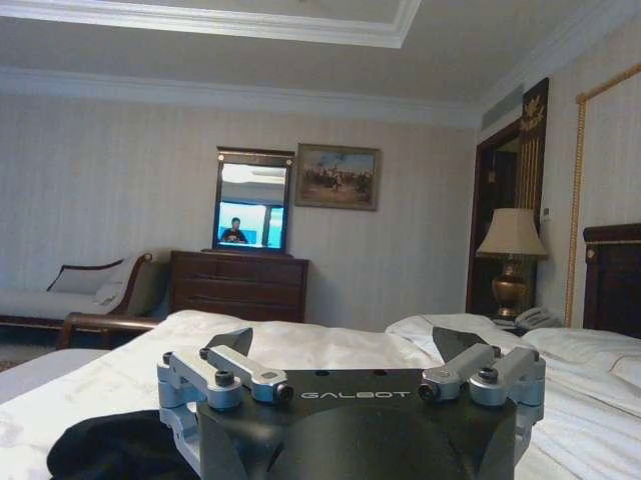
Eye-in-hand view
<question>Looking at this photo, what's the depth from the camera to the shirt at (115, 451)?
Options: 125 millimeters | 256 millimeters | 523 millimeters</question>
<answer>523 millimeters</answer>
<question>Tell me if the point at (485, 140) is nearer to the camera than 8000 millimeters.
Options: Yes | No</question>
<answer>Yes</answer>
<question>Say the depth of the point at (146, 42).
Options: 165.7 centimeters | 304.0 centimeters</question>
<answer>304.0 centimeters</answer>
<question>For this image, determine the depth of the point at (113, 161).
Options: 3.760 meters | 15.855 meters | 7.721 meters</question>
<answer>3.760 meters</answer>
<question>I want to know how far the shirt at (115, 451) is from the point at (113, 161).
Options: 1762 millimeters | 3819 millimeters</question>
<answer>3819 millimeters</answer>
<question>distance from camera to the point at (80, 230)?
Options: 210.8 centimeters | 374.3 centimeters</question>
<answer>374.3 centimeters</answer>
